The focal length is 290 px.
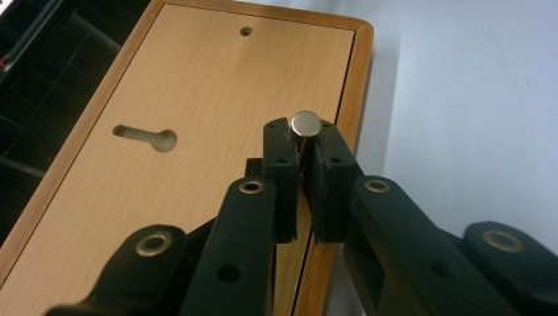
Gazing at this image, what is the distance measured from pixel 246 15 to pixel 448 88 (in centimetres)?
10.7

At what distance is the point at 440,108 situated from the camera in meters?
0.124

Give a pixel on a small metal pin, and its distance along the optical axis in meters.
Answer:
(307,123), 0.094 meters

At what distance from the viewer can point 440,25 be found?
144mm

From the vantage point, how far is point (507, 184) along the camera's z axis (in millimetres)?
98

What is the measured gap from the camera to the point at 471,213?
100 mm

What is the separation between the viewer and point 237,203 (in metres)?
0.068

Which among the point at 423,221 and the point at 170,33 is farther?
the point at 170,33

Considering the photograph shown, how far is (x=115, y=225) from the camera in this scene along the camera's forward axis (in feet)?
0.367

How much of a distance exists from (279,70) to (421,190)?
0.081m

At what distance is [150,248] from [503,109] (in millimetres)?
130

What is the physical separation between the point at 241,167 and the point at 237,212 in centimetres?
4.8

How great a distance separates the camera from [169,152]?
118 millimetres

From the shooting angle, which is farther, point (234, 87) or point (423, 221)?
point (234, 87)

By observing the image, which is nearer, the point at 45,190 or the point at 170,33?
the point at 45,190

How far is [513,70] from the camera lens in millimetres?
114

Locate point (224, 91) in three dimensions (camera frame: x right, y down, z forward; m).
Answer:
(-0.025, -0.030, 0.131)

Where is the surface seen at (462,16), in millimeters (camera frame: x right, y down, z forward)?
(90, -70, 139)
